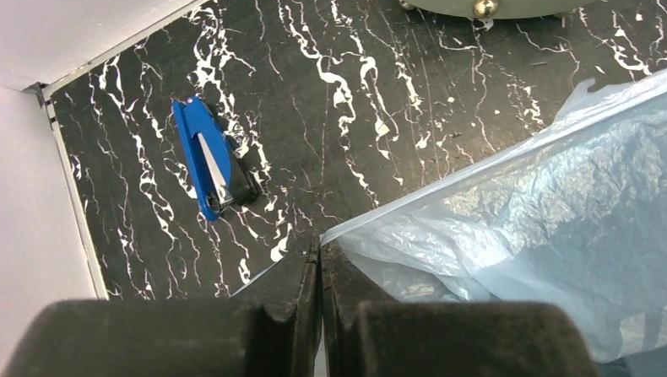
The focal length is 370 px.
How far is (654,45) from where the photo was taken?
359mm

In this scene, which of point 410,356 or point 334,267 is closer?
point 410,356

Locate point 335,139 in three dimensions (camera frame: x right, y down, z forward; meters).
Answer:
(0.002, -0.057, 0.425)

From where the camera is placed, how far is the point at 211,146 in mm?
432

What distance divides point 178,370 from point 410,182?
387 mm

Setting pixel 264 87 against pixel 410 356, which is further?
pixel 264 87

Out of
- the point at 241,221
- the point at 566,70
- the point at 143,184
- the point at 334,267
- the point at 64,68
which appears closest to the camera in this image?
the point at 334,267

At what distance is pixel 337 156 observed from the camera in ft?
1.389

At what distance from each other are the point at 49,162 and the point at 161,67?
244 millimetres

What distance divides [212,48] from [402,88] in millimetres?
250

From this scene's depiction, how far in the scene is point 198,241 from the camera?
457 mm

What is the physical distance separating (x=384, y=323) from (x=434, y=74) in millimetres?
410

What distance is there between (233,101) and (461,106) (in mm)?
271

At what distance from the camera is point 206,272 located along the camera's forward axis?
45.2cm

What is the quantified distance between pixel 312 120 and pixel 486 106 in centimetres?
19.2

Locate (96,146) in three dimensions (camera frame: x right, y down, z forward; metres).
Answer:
(-0.333, -0.059, 0.501)

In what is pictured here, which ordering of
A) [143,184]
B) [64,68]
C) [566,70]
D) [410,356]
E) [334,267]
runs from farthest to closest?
[64,68] → [143,184] → [566,70] → [334,267] → [410,356]

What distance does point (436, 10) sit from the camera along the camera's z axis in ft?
1.232

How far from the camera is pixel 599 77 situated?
1.208ft

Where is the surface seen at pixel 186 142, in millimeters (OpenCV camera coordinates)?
(-176, -55, 432)

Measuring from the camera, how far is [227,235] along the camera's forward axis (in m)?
0.449

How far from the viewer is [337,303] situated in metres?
0.076

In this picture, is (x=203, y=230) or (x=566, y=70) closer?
(x=566, y=70)
